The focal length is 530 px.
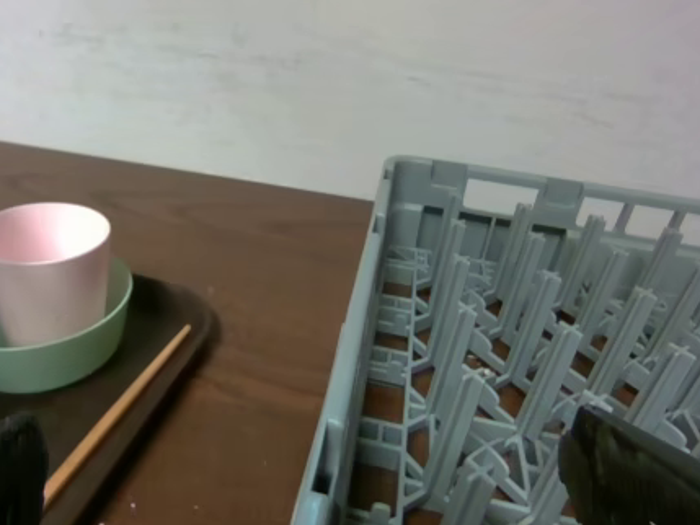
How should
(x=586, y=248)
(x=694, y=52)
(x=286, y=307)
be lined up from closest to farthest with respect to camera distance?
(x=286, y=307), (x=586, y=248), (x=694, y=52)

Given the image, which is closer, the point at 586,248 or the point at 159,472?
the point at 159,472

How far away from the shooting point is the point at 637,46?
0.53 meters

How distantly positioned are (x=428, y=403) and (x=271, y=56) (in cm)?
41.5

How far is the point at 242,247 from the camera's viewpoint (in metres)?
0.49

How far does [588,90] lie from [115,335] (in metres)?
0.49

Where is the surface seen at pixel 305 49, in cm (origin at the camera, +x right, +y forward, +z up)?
(-4.8, 56.0, 22.7)

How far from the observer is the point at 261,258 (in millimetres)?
477

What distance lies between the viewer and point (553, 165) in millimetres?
585

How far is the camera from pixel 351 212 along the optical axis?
58.7cm

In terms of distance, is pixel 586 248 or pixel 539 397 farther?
pixel 586 248

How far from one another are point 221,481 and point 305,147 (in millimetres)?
419

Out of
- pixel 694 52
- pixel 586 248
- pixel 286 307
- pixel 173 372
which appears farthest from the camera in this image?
pixel 694 52

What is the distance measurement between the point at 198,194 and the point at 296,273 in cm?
18.8

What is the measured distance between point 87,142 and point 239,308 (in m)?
0.39

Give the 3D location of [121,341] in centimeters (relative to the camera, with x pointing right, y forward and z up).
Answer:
(-15.6, 34.7, -5.4)

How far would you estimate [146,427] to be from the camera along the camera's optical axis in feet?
0.95

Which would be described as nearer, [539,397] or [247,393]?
[539,397]

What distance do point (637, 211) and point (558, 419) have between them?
11.03 inches

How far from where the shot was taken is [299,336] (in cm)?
38.7

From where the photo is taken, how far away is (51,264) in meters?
0.27

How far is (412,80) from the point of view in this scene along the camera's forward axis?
1.848ft

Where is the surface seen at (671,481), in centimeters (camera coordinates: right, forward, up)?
(4.1, 7.1, -2.8)
